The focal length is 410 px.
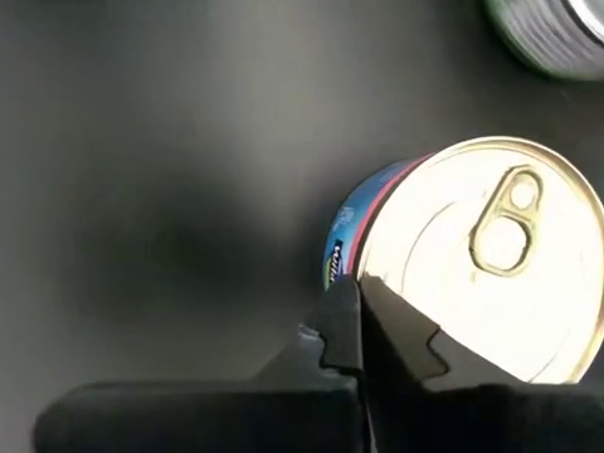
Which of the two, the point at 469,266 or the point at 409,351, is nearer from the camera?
the point at 409,351

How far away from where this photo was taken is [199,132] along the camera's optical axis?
12.9 centimetres

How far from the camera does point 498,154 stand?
0.369ft

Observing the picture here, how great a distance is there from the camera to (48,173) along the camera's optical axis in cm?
12.0

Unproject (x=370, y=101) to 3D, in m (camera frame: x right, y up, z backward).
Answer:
(0.024, 0.043, -0.141)

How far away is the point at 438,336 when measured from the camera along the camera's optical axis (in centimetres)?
6.9

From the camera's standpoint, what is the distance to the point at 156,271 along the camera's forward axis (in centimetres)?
13.0

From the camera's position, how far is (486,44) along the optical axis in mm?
149

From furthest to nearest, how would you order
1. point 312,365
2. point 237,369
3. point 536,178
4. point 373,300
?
point 237,369 → point 536,178 → point 373,300 → point 312,365

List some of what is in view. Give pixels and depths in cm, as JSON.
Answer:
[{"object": "can", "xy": [569, 30], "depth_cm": 13.1}]

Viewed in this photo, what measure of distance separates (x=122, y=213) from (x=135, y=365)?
49mm

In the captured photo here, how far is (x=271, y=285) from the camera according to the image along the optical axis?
0.14 m

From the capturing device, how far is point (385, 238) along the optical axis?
0.11 m

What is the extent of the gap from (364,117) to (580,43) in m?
0.08

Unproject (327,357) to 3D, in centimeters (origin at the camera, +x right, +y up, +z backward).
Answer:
(0.4, -2.0, -6.3)

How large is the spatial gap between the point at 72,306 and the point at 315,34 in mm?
115

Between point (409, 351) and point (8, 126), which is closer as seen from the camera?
point (409, 351)

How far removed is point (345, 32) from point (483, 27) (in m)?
0.06
